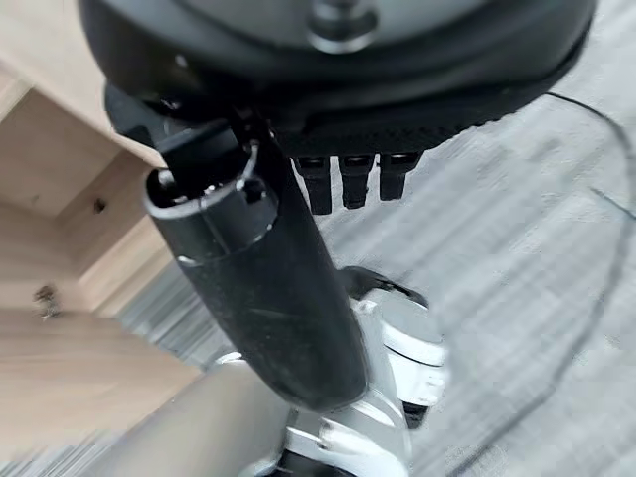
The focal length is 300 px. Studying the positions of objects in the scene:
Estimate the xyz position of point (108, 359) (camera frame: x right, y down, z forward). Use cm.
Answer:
(-36.8, 19.5, 52.9)

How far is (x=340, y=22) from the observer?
4.3 centimetres

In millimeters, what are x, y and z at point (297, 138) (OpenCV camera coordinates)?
(-4, -24, 65)

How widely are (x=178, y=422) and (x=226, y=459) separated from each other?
27 millimetres

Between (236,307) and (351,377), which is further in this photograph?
(351,377)

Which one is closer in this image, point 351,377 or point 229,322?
point 229,322

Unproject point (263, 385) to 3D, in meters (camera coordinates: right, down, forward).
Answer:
(-0.027, 0.069, 0.152)

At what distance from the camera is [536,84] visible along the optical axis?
0.054 metres

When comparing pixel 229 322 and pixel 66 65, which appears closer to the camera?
pixel 229 322

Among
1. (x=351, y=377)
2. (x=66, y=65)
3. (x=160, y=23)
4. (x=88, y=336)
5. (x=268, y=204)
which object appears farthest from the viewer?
(x=88, y=336)

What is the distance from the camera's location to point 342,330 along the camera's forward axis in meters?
0.110

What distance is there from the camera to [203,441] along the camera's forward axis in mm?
127

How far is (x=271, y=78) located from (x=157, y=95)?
0.024 m

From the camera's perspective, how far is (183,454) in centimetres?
12.2

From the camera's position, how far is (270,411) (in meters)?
0.150

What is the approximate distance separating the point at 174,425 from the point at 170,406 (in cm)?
1.5

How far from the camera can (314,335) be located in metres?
0.095

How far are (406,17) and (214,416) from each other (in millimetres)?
157

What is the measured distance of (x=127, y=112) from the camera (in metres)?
0.062

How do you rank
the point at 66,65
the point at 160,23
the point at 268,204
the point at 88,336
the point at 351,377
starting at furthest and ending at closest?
1. the point at 88,336
2. the point at 66,65
3. the point at 351,377
4. the point at 268,204
5. the point at 160,23

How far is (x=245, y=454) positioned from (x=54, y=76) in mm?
317

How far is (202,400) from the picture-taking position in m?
0.144

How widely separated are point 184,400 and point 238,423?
0.099 ft
